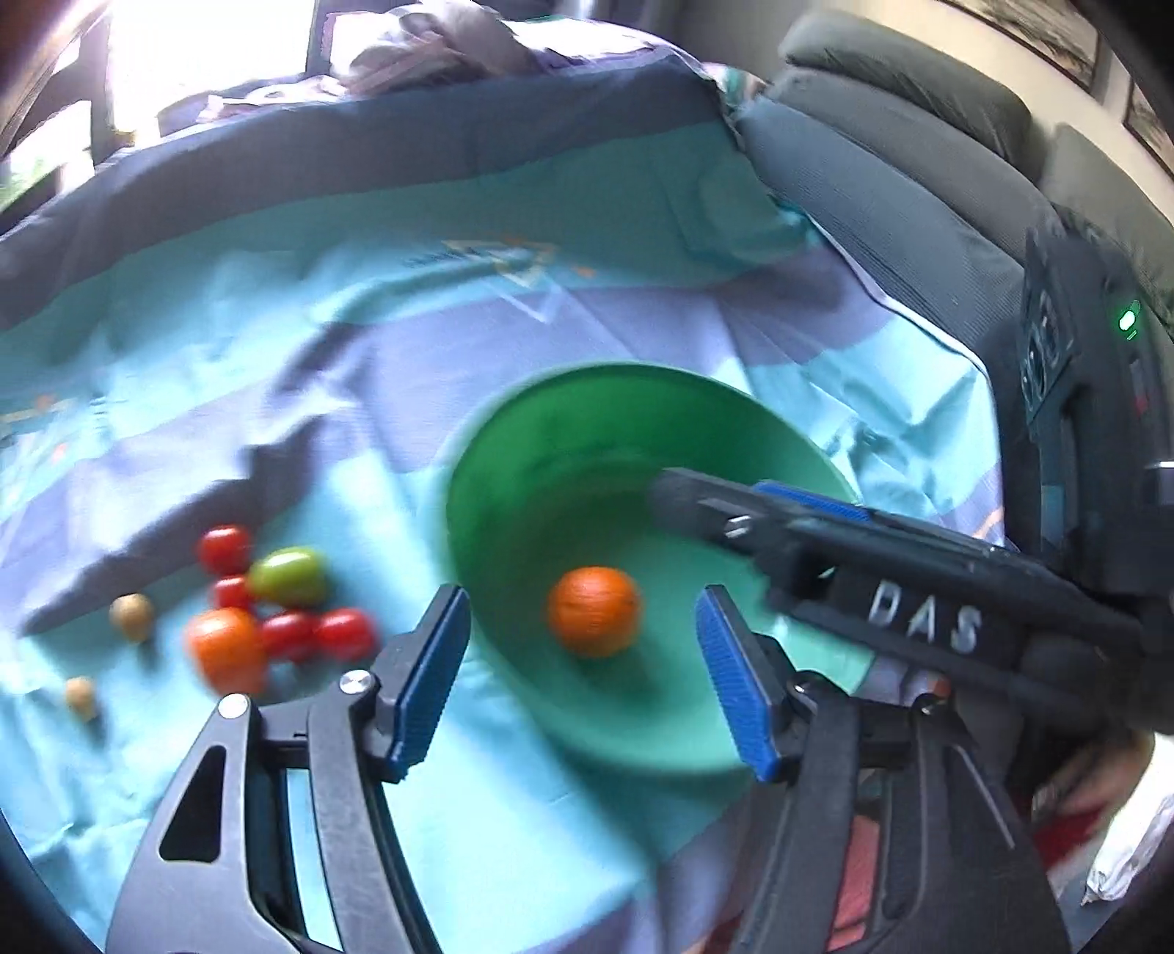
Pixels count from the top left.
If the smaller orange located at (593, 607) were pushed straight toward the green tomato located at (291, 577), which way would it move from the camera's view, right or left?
left
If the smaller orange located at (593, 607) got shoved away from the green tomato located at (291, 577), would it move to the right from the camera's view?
yes
